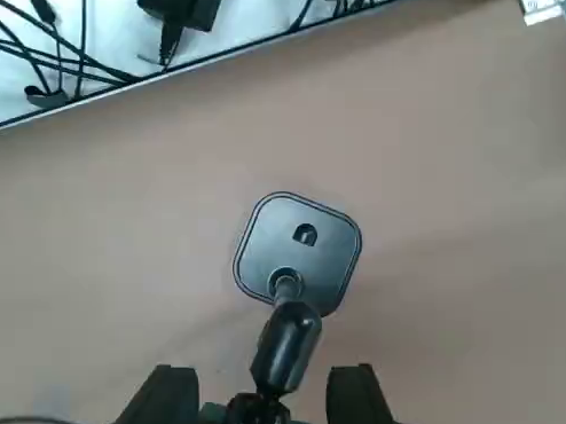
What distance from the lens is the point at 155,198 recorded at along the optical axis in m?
0.502

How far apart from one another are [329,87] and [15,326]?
44.1 centimetres

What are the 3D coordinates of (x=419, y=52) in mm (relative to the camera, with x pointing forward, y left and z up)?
(527, -161, 187)

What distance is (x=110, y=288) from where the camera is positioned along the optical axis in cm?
49.0

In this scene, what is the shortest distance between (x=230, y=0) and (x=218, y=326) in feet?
1.238

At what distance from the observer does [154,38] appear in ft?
1.728

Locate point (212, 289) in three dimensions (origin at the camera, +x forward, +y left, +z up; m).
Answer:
(0.491, 0.078, -0.086)

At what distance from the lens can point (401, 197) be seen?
50.6 cm

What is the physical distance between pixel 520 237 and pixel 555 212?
51 mm

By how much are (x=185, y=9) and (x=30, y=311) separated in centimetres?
36.6

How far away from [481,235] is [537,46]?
23.7 cm

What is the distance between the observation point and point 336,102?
51.8 cm

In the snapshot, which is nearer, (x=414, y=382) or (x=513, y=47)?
(x=414, y=382)

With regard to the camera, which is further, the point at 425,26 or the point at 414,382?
the point at 425,26

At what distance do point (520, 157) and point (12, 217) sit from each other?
583 mm

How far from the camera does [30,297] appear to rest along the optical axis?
1.599 ft

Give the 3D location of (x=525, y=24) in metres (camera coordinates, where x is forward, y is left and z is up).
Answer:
(0.532, -0.289, 0.223)

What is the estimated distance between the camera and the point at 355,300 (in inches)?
19.34

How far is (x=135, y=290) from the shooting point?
1.607 feet

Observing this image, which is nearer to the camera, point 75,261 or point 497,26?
point 75,261

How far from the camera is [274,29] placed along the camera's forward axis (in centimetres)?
53.4
